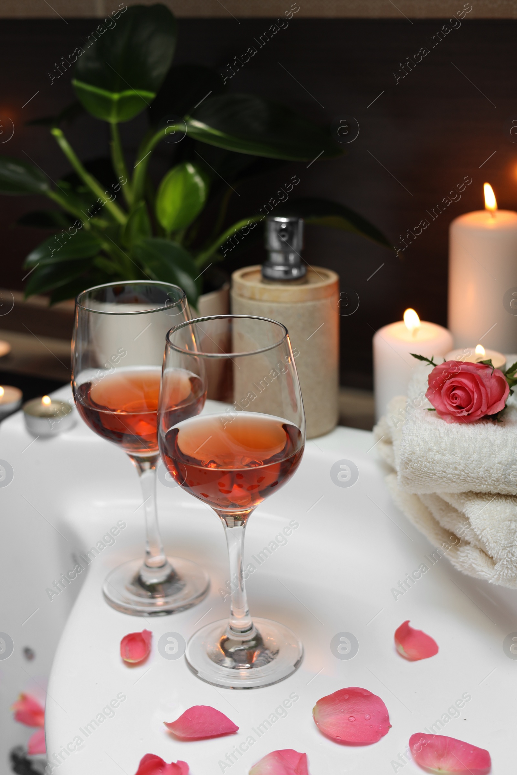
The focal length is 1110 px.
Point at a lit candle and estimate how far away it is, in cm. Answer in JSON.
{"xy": [401, 356], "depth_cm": 81.1}
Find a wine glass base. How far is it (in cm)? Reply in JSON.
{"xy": [253, 673], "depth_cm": 65.9}
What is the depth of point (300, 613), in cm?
71.7
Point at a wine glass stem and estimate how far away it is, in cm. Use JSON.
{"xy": [151, 515], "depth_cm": 74.8}
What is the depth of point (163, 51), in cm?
84.2
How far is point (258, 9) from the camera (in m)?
0.871
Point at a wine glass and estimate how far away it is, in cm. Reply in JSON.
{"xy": [236, 470], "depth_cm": 61.3}
